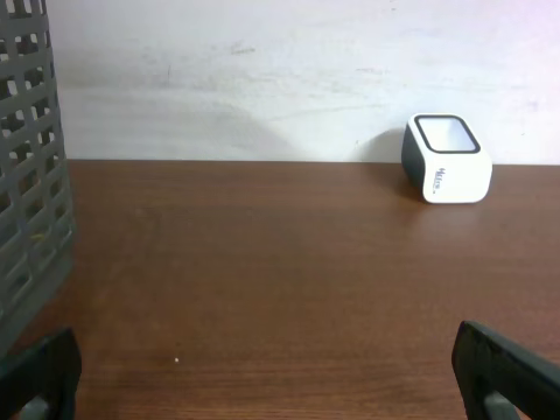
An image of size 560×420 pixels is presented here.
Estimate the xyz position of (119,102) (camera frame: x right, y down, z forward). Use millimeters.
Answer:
(-254, -171, 590)

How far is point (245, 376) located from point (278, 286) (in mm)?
104

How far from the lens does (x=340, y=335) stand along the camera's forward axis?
32.0cm

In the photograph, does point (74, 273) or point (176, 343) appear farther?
point (74, 273)

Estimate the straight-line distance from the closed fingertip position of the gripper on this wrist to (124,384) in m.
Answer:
0.23

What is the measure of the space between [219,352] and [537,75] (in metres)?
0.60

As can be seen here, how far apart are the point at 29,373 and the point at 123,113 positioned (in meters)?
0.59

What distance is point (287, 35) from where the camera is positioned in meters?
0.55

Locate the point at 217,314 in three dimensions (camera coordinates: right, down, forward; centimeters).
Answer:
(-5.6, 9.3, 33.6)

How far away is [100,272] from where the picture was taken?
38.0 cm

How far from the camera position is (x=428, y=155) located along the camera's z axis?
0.50m

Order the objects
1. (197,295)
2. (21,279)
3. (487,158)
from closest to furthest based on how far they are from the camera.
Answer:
(21,279), (197,295), (487,158)

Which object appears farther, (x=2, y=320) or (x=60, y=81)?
(x=60, y=81)

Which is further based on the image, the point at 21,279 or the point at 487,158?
the point at 487,158

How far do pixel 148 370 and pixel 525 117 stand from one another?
0.65 meters

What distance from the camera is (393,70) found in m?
0.57

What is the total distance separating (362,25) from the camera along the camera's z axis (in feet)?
1.77

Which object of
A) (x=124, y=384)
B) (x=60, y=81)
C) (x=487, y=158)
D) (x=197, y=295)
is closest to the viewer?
(x=124, y=384)

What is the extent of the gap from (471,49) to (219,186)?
0.42 meters

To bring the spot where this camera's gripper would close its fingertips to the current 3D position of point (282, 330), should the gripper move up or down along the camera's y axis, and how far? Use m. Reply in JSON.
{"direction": "down", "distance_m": 0.069}

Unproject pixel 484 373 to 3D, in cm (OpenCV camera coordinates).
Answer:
(4.3, 3.4, 8.0)

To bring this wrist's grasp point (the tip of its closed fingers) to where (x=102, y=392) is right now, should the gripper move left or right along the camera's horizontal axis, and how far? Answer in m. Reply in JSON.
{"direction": "left", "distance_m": 0.124}

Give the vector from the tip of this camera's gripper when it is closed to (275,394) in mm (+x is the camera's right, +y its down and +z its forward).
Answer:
(1, 99, 175)

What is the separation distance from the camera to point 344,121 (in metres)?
0.61

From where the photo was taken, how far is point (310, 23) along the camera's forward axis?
1.766ft

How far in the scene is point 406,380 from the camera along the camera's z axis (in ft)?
0.93

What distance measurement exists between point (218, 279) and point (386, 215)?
239mm
